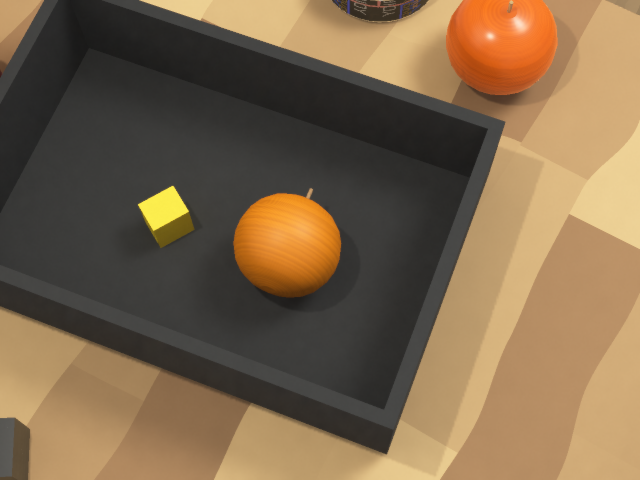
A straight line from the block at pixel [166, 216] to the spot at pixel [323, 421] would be 6 inches long.
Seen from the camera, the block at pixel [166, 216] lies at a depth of 26 inches.
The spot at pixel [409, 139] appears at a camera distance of 27 inches.
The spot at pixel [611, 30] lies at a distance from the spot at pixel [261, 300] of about 12 inches.
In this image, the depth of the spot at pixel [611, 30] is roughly 30 inches.
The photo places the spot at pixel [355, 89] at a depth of 26 inches.
